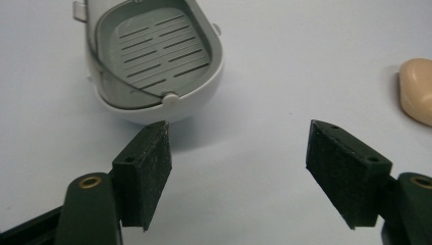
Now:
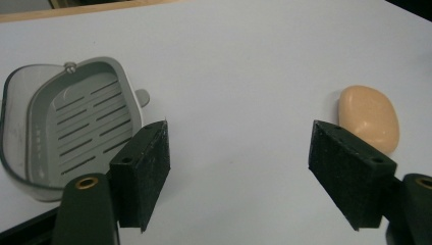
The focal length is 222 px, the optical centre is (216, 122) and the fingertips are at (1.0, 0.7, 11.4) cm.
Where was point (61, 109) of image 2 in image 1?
[125, 37]
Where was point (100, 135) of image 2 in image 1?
[169, 61]
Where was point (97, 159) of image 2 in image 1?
[167, 83]
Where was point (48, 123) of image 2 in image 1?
[112, 47]
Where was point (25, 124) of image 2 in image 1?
[95, 43]
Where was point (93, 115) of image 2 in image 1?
[159, 44]
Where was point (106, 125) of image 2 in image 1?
[175, 52]
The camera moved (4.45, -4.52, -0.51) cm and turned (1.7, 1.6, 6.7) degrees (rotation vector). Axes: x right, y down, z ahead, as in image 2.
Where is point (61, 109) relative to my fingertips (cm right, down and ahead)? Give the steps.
Match in image 1: (125, 37)
Lens distortion: small
Without the rotation = (125, 37) rotated by (-1.7, -1.6, -6.7) degrees = (110, 55)
Shift in y = 55 - 109 = -54 px
Pixels from centre = 55 - 122 = -67 px
Depth = (focal length * move down - pixels from centre * move ahead) / shift = (222 * (-4.52) - (-67) * (-0.51)) / (-54) = (-1003.44 - 34.17) / (-54) = -1037.61 / (-54) = 19.2 cm
Right of the camera = (x - centre x) * depth / focal length = (61 - 216) * 19.2 / 222 = -13.4 cm
Down from the camera = (y - centre y) * depth / focal length = (109 - 122) * 19.2 / 222 = -1.1 cm
From the fingertips = (right, down, depth) - fingertips = (-13.4, -1.1, 19.2) - (1.0, 0.7, 11.4) = (-14.4, -1.8, 7.8) cm
Would the fingertips close on that exact spot? no
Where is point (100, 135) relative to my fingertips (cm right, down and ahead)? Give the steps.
Match in image 1: (169, 61)
Lens distortion: small
Without the rotation = (169, 61) rotated by (-1.7, -1.6, -6.7) degrees = (156, 74)
Shift in y = 74 - 135 = -61 px
Pixels from centre = 74 - 122 = -48 px
Depth = (focal length * move down - pixels from centre * move ahead) / shift = (222 * (-4.52) - (-48) * (-0.51)) / (-61) = (-1003.44 - 24.48) / (-61) = -1027.92 / (-61) = 16.9 cm
Right of the camera = (x - centre x) * depth / focal length = (100 - 216) * 16.9 / 222 = -8.8 cm
Down from the camera = (y - centre y) * depth / focal length = (135 - 122) * 16.9 / 222 = 1.0 cm
From the fingertips = (right, down, depth) - fingertips = (-8.8, 1.0, 16.9) - (1.0, 0.7, 11.4) = (-9.8, 0.3, 5.5) cm
Would the fingertips close on that exact spot? no
